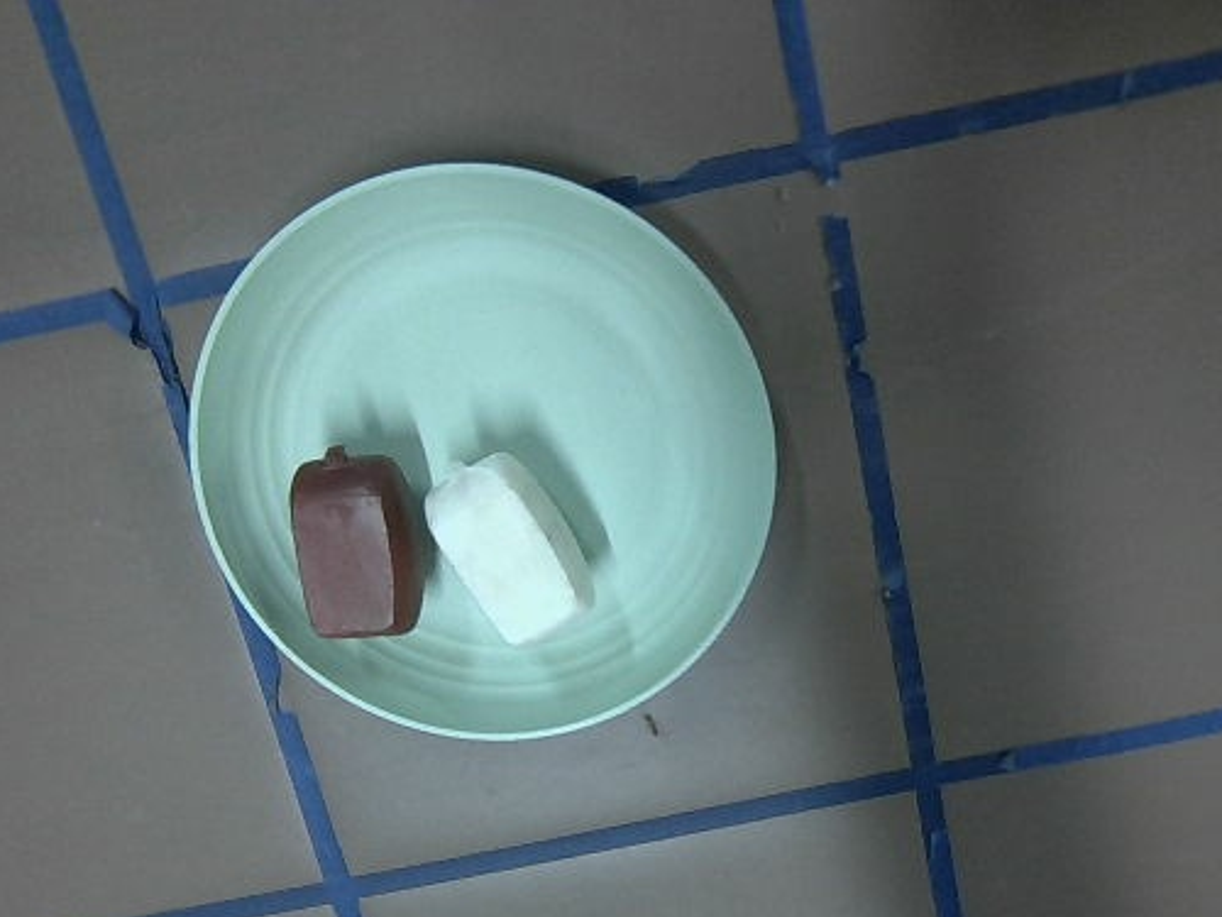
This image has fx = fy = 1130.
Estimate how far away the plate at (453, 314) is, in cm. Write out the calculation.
Physical span ≈ 19.7 cm
Opposite edges: (191, 451), (773, 451)
Apparent span = 773 − 191 = 582 px
Distance = focal length × physical span ÷ apparent span = 1130 × 19.7 ÷ 582 = 38.2 cm
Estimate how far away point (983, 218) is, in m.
0.393
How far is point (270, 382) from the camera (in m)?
0.392
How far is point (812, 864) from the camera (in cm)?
46.1
